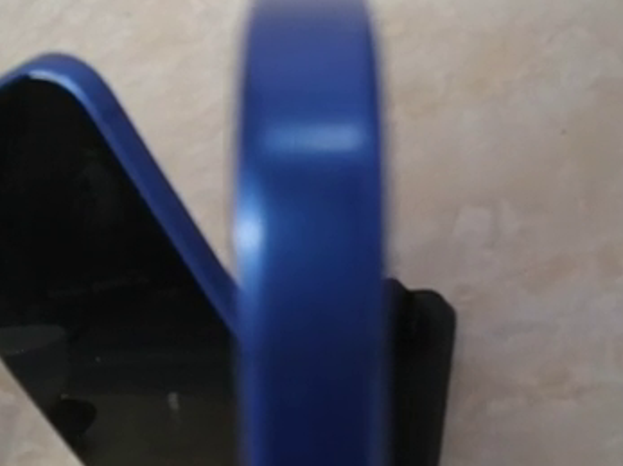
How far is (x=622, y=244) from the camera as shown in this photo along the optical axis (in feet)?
0.892

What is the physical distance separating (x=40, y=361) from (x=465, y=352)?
13.4cm

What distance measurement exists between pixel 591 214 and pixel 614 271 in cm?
2.3

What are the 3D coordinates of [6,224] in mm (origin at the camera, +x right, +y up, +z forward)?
(-61, 2, 178)

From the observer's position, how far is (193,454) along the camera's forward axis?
0.647 ft

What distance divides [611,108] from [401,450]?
0.440ft

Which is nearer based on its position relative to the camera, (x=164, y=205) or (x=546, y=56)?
(x=164, y=205)

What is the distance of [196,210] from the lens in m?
0.368

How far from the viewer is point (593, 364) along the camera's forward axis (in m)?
0.257

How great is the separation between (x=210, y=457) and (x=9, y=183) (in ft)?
0.239

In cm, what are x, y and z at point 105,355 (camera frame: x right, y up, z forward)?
(-4.3, -2.6, 18.9)

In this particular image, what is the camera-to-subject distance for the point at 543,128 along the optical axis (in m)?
0.308

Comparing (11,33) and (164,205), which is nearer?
(164,205)

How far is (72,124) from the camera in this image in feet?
0.514

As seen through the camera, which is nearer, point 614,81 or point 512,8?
point 614,81

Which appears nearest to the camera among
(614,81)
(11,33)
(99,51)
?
(614,81)

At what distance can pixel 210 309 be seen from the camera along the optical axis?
169mm

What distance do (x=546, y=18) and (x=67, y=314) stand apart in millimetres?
224

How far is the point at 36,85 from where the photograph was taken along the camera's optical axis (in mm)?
155

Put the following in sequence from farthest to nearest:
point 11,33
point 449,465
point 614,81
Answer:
point 11,33 → point 614,81 → point 449,465

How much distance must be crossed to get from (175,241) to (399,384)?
0.426ft

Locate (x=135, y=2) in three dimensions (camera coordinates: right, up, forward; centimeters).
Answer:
(-9.4, 12.3, 47.4)

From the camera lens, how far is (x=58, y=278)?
181 mm
